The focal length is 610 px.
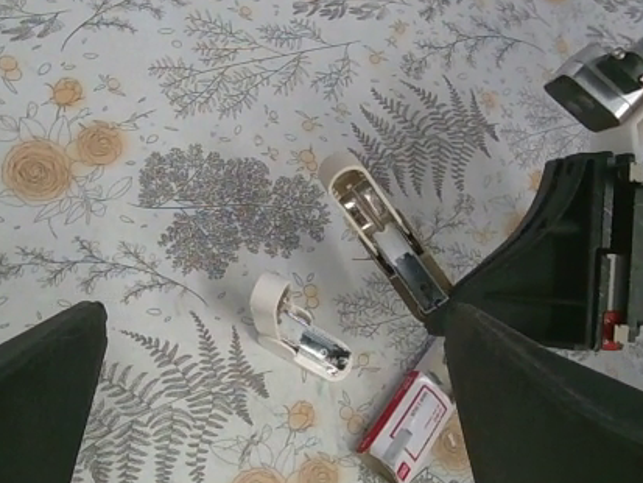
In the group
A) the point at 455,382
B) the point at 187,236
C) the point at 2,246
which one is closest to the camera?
the point at 455,382

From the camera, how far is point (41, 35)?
0.371m

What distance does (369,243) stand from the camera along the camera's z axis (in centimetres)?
33.8

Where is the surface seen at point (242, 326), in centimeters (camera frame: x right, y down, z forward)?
(-5.0, 5.3, 38.0)

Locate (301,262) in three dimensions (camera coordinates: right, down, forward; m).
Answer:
(-0.014, 0.014, 0.407)

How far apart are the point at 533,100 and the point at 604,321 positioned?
0.284 metres

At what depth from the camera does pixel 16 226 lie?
0.338m

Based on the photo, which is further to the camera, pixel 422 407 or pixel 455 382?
pixel 422 407

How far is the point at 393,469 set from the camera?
1.236 ft

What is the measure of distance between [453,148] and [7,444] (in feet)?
1.422

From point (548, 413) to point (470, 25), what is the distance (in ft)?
1.614

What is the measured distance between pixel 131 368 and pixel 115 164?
126 mm

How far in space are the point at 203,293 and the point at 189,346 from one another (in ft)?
0.111

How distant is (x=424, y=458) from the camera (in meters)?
0.394

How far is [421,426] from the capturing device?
1.290 feet

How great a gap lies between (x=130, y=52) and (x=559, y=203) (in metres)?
0.281

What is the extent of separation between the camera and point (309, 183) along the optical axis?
42.5 cm

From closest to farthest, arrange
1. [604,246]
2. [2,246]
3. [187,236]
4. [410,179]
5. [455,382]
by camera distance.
[455,382] → [604,246] → [2,246] → [187,236] → [410,179]

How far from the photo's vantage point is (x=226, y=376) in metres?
0.368

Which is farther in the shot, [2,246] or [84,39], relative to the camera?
[84,39]

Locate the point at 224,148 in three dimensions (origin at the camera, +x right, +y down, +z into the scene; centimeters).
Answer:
(-6.5, -6.2, 40.5)

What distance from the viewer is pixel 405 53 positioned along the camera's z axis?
1.607ft

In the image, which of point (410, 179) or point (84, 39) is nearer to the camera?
point (84, 39)
